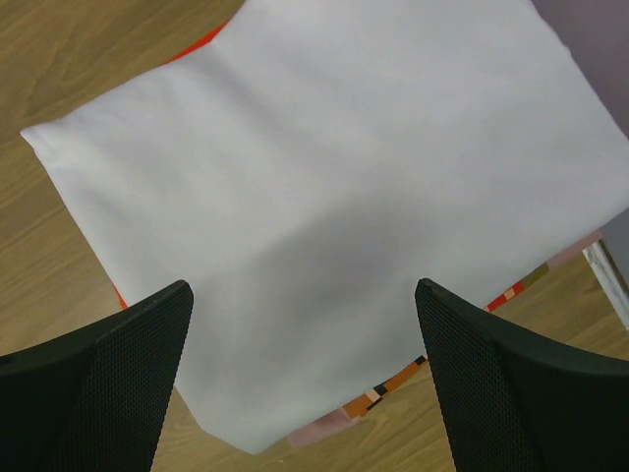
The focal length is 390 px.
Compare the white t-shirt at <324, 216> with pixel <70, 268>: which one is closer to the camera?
white t-shirt at <324, 216>
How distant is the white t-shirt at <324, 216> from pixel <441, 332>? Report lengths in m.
0.083
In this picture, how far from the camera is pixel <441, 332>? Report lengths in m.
0.119
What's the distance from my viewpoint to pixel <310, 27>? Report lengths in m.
0.203
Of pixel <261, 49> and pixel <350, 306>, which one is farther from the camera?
pixel <261, 49>
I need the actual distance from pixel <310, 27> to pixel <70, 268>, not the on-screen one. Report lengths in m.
0.254
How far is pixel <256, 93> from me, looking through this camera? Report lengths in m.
0.202
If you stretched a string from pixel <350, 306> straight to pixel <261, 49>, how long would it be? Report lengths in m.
0.145
